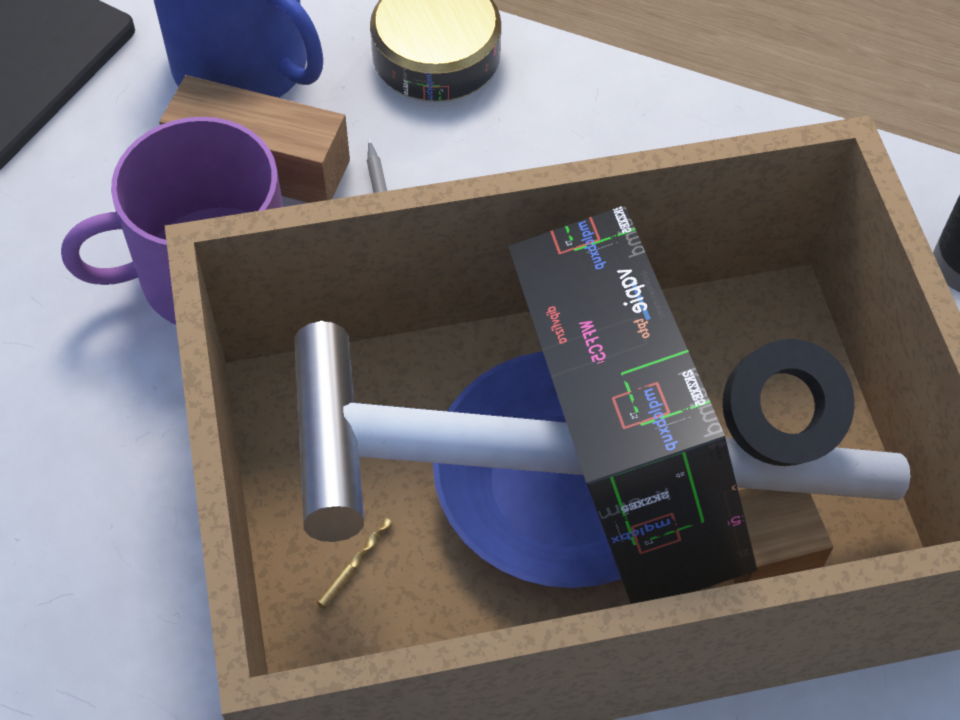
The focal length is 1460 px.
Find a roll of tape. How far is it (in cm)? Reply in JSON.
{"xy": [824, 391], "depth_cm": 71.1}
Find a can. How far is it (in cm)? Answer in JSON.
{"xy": [435, 46], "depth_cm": 92.7}
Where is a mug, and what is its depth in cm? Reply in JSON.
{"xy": [241, 43], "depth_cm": 89.5}
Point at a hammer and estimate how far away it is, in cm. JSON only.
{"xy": [490, 444], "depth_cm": 68.5}
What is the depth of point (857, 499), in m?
0.798
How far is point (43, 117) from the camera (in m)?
0.928
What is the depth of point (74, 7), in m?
0.973
